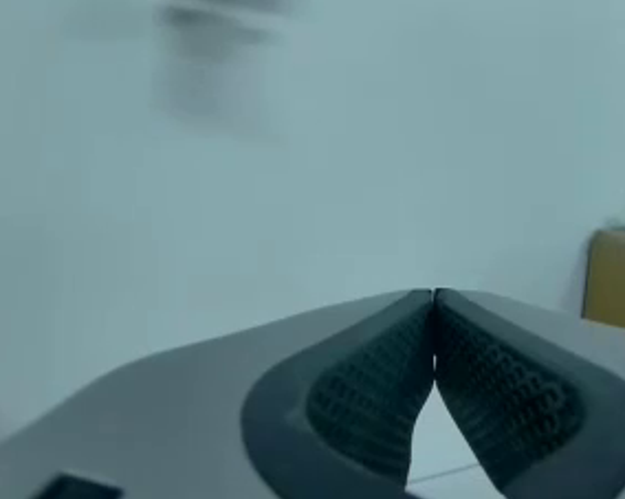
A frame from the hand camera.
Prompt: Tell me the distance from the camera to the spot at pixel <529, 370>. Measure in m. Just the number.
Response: 0.069

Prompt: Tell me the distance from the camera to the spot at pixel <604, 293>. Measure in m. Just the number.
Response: 0.572

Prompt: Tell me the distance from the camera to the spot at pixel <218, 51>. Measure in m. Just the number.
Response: 0.446

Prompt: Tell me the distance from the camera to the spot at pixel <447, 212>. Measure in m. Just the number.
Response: 0.535

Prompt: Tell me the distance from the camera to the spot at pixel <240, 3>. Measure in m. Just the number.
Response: 0.428

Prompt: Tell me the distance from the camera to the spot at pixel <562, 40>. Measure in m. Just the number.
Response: 0.467

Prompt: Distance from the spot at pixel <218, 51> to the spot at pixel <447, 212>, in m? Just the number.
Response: 0.445

